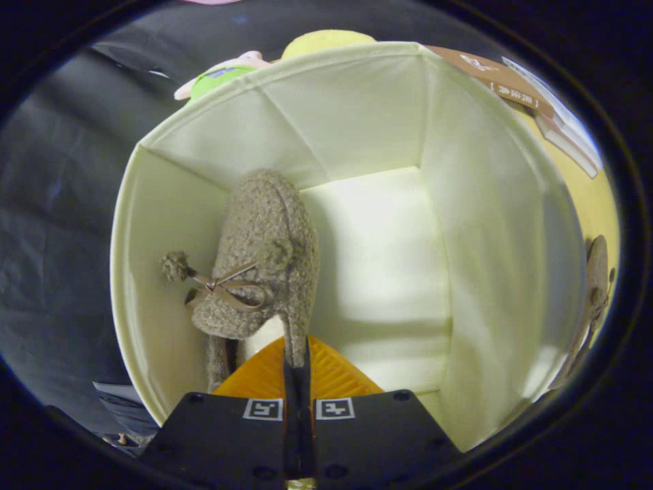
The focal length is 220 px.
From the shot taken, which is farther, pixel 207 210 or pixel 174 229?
pixel 207 210

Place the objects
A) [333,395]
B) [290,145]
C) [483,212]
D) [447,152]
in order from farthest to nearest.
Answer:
1. [290,145]
2. [447,152]
3. [483,212]
4. [333,395]

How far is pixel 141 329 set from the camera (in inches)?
3.69

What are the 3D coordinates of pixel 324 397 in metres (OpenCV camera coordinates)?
(0.002, 0.070, 0.070)

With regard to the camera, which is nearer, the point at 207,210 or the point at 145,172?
the point at 145,172

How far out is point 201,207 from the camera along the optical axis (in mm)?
168

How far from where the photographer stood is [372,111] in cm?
12.3

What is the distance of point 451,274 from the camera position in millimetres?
160

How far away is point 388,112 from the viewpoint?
0.12 metres

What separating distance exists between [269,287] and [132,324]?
95mm

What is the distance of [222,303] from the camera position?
0.354 ft

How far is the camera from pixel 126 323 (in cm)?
8.5

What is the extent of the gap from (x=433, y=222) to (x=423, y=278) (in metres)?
0.06

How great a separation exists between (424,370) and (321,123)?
238 millimetres

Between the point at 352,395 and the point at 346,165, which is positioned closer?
the point at 352,395

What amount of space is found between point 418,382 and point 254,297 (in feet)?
0.55

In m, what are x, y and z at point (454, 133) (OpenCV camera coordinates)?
(0.077, -0.074, 0.098)

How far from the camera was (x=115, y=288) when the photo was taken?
0.277 ft

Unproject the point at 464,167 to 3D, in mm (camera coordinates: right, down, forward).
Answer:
(81, -51, 104)

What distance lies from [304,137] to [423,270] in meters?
0.15

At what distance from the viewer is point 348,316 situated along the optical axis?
0.18 metres

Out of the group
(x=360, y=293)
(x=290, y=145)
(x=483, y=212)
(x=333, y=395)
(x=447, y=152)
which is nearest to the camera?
(x=333, y=395)

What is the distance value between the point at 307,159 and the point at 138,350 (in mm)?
208
